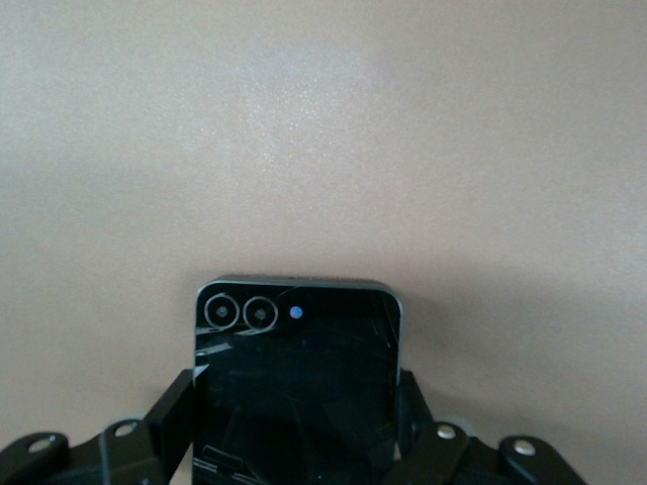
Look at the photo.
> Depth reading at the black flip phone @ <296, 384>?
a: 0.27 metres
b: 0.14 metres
b
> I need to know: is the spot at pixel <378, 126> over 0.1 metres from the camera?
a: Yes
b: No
a
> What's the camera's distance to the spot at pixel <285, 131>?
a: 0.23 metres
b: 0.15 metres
b
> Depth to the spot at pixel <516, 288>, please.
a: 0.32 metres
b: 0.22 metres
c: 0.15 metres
c
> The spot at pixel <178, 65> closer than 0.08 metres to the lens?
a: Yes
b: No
b
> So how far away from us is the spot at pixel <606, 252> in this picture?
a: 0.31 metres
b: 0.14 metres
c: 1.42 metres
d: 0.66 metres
b
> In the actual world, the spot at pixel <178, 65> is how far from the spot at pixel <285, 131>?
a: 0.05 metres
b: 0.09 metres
a
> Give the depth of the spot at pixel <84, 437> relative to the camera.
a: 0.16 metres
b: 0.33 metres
a
